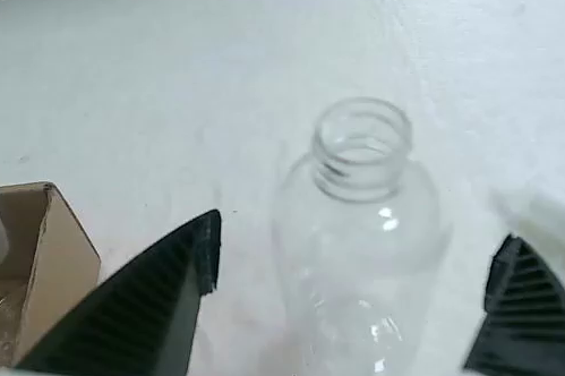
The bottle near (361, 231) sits 0.236m from the camera.
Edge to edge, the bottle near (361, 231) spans 0.076m.
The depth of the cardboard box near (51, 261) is 0.183m.
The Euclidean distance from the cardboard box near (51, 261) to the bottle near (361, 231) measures 0.133m.
